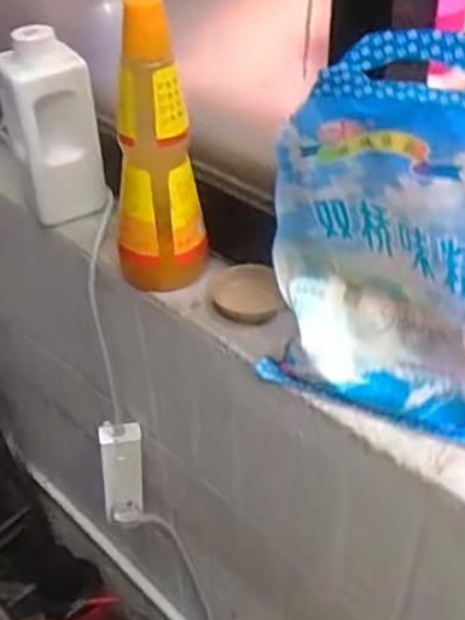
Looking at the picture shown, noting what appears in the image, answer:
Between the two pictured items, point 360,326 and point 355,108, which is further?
point 360,326

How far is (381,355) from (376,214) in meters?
0.118

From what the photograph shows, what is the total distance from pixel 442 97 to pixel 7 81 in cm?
46.4

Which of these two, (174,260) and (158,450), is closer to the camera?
(174,260)

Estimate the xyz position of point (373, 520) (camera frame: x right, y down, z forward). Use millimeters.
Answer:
(123, 183, 639)

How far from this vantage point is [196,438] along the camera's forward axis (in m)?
0.802

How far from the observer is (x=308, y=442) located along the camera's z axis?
64.3 centimetres

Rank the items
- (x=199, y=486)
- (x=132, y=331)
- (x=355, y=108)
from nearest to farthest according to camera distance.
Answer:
(x=355, y=108) < (x=132, y=331) < (x=199, y=486)

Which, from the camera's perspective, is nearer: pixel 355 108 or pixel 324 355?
pixel 355 108

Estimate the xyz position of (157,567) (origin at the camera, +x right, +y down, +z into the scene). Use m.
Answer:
(-0.140, 0.479, 1.342)

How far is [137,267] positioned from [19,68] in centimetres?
23.4

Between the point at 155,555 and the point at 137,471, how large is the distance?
47.1 centimetres

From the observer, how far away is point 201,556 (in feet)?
3.345

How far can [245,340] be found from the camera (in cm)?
67.2

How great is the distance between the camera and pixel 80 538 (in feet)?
4.583

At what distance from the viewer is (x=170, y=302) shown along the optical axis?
2.312ft

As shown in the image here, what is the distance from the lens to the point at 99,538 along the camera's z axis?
1350mm

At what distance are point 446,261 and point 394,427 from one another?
0.526 feet

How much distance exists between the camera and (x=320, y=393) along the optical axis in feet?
1.993

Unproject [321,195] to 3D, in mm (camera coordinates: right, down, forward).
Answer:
(65, -84, 525)

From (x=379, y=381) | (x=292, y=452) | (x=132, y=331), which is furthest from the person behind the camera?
(x=132, y=331)

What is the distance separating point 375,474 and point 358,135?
0.886ft

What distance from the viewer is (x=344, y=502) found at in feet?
2.160
